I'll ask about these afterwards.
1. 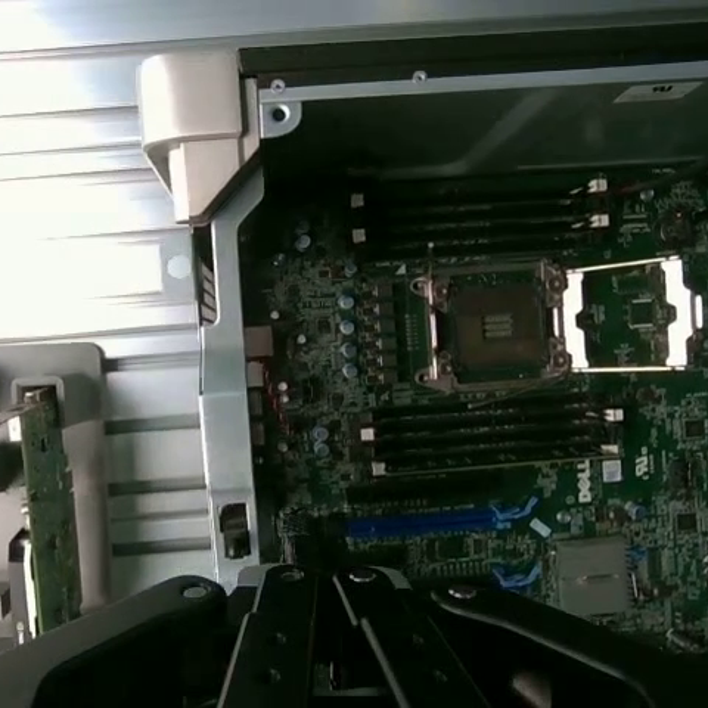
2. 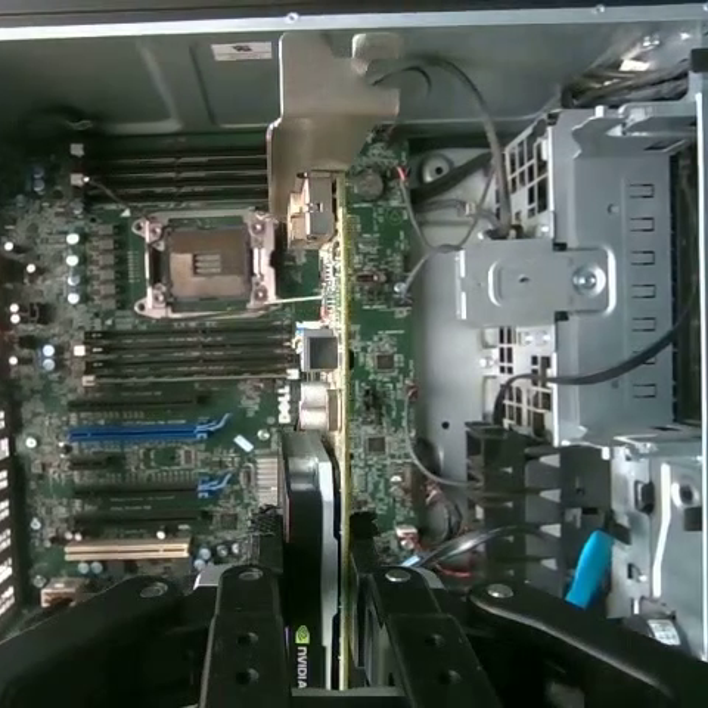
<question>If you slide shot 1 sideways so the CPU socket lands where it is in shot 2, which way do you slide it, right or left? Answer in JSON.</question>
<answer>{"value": "left"}</answer>
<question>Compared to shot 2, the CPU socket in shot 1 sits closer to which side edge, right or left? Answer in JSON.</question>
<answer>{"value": "right"}</answer>
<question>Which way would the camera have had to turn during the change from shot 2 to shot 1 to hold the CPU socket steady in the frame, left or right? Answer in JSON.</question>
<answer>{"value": "right"}</answer>
